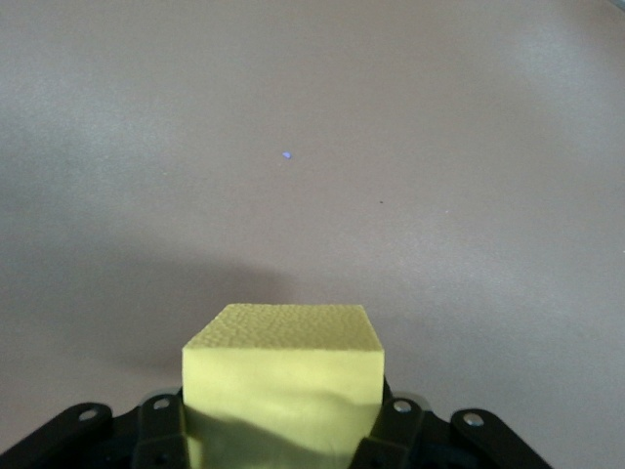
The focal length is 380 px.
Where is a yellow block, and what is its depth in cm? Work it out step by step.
Position in the image: (283, 380)
Endpoints: (183, 386), (382, 386)
Span in pixels = 382 - 183 = 199 px
Real span ≈ 6.1 cm
Distance = focal length × real span / span in pixels = 380 × 6.1 / 199 = 11.6 cm
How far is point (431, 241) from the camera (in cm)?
24.5
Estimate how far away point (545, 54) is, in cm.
25.1
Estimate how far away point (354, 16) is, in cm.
23.4
